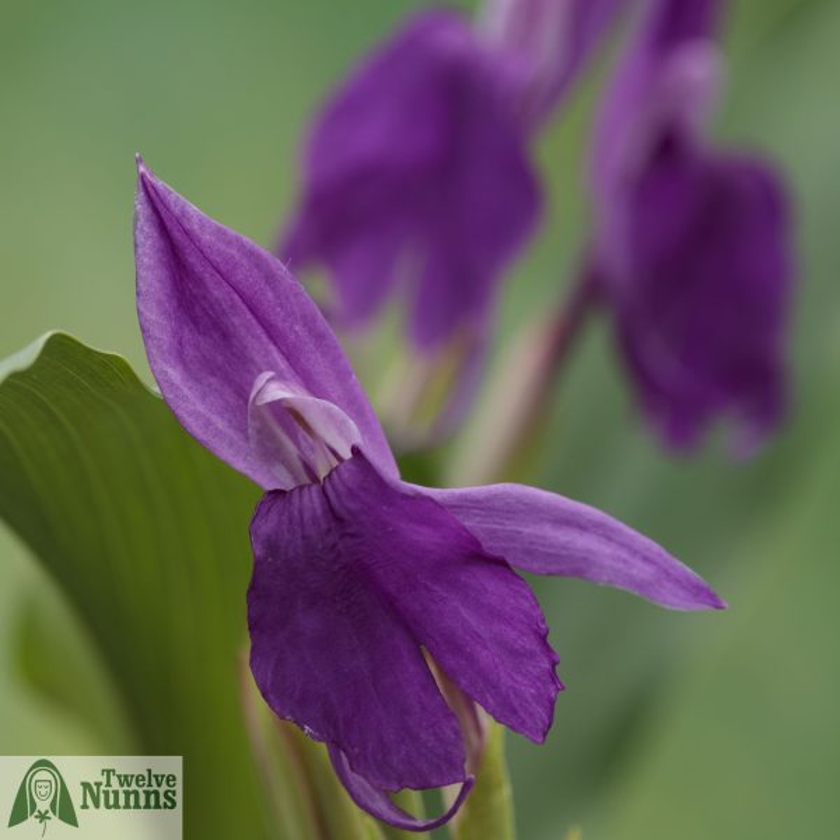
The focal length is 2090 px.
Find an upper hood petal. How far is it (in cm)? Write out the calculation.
Pixel: (233, 331)
Endpoints: (137, 182), (387, 473)
Apparent span = sqrt((387 - 137)**2 + (473 - 182)**2) = 384 px
Real span ~ 2.4 cm
Depth = focal length * real span / apparent span = 2090 * 2.4 / 384 = 13.1 cm
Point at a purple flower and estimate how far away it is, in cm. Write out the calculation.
Pixel: (360, 528)
Endpoints: (142, 164), (539, 741)
Apparent span = sqrt((539 - 142)**2 + (741 - 164)**2) = 700 px
Real span ~ 4.4 cm
Depth = focal length * real span / apparent span = 2090 * 4.4 / 700 = 13.1 cm
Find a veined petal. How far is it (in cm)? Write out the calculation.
Pixel: (380, 625)
Endpoints: (265, 499), (536, 739)
Apparent span = sqrt((536 - 265)**2 + (739 - 499)**2) = 362 px
Real span ~ 2.3 cm
Depth = focal length * real span / apparent span = 2090 * 2.3 / 362 = 13.3 cm
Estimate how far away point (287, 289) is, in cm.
13.3
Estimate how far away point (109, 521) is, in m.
0.160
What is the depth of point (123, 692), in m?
0.175
